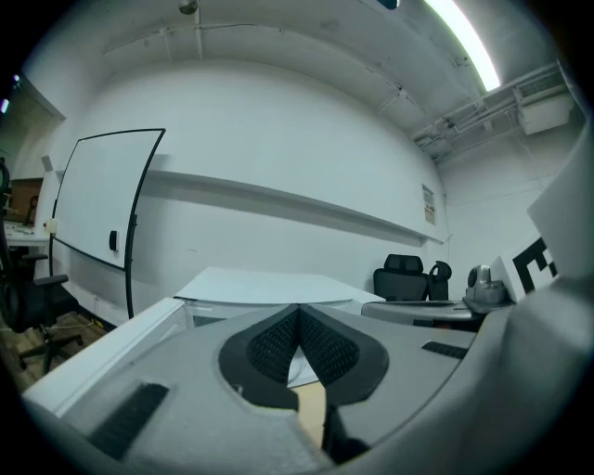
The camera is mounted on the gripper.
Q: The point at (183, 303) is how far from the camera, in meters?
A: 0.158 m
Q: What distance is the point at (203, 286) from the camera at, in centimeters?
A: 24.0 cm
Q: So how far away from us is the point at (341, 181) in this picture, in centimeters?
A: 104.6 cm
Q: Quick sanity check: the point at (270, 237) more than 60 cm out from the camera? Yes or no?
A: yes
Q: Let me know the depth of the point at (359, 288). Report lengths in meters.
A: 1.147 m
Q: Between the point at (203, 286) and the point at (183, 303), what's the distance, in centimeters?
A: 8.4 cm
